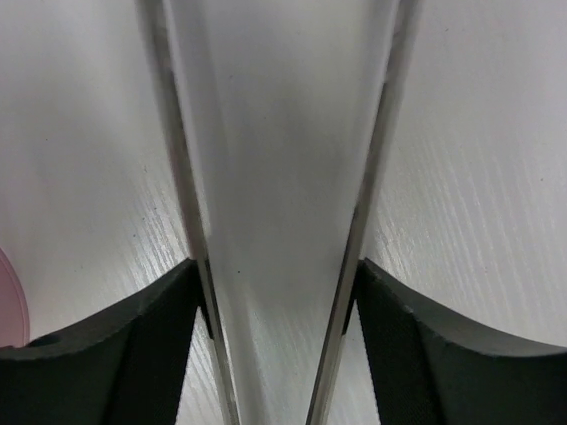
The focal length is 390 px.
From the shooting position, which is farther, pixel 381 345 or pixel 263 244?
pixel 263 244

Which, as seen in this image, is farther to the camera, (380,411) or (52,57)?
(52,57)

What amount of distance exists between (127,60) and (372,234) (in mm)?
111

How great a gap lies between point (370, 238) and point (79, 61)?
126 mm

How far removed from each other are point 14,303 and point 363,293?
133mm

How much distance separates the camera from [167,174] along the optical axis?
14.7 centimetres

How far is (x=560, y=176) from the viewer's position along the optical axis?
146 mm

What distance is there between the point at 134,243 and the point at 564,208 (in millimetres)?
166

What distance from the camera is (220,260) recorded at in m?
0.15

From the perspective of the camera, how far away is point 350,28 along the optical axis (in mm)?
138

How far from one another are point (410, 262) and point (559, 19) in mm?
101

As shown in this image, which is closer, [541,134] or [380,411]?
[380,411]

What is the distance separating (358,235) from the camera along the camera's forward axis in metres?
0.15

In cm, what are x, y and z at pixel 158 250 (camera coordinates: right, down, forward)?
(-4.9, 1.5, 15.1)

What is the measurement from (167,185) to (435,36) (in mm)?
111

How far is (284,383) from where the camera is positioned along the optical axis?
0.16 meters

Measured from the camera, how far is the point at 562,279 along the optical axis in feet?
0.50

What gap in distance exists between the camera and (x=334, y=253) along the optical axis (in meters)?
0.15

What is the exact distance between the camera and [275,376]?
16.0 centimetres

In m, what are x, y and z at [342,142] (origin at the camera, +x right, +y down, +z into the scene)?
(0.022, -0.026, 0.144)

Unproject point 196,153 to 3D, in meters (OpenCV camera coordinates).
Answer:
(-0.032, -0.022, 0.145)
